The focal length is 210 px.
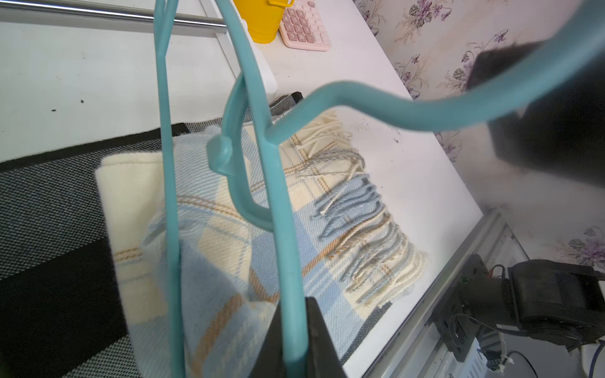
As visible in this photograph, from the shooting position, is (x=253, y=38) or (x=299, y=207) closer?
(x=299, y=207)

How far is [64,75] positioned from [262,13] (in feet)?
0.833

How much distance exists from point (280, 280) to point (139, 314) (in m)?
0.146

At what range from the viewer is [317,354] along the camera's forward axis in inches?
2.48

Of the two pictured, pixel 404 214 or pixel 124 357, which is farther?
pixel 404 214

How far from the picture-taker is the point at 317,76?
403 millimetres

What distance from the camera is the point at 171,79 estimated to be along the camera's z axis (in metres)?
0.264

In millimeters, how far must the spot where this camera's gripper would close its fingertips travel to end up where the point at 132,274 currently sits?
133

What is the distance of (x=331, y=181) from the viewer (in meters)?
0.278

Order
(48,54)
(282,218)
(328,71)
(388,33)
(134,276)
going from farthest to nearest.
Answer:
(388,33), (328,71), (48,54), (134,276), (282,218)

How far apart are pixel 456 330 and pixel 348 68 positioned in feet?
1.605

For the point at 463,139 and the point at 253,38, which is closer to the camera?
the point at 253,38

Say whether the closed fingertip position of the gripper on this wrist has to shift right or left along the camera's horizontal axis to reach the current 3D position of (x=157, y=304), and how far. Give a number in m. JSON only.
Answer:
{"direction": "left", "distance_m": 0.100}

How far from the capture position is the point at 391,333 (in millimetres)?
283

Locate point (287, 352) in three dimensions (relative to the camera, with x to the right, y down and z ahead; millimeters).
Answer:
(-3, 45, 61)

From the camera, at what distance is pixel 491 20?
19.00 inches

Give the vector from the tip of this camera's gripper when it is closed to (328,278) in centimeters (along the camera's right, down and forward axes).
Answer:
(3.3, 4.6, 14.2)

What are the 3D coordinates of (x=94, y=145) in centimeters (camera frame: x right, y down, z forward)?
(-19.0, -3.6, 19.7)

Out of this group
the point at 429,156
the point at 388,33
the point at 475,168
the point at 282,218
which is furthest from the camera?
the point at 388,33

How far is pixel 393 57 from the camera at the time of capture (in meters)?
0.656

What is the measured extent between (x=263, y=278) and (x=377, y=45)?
0.631m

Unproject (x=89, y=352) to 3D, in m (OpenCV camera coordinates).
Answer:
(-0.151, 0.113, 0.152)

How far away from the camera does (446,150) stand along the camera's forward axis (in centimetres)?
61.6

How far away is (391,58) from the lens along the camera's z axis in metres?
0.660

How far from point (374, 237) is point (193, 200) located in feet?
0.687

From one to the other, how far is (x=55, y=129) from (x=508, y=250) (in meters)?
0.813

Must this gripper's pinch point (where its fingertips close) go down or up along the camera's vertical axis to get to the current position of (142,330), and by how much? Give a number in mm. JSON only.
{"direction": "down", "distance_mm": 43}
